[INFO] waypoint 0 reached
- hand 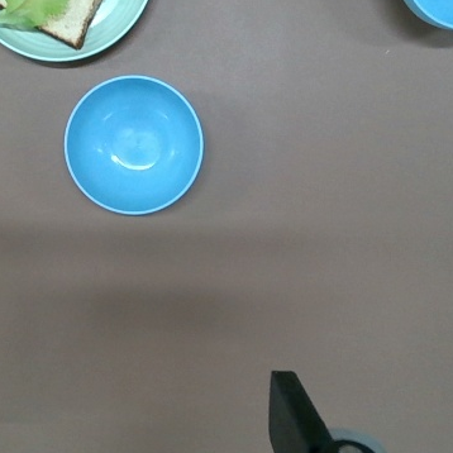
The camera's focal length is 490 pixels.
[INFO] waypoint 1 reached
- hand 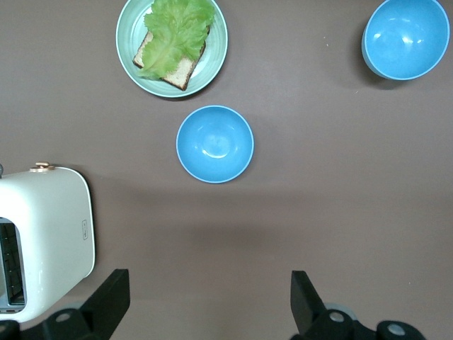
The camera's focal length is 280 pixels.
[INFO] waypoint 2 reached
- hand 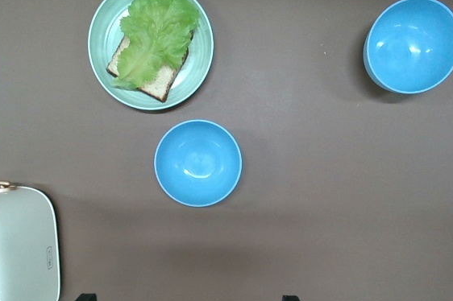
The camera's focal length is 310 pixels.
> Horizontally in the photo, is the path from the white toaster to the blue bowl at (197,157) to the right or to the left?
Right.
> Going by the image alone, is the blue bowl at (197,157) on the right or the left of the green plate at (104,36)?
Right.
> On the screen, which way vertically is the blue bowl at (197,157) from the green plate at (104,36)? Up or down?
Down.
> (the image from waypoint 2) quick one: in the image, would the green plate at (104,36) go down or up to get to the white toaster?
Down.
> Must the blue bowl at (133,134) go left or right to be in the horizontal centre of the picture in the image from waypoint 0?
Right.
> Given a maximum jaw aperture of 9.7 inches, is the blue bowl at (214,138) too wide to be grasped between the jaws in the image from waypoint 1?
Nope.
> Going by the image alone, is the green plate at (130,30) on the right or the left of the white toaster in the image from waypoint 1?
Right.
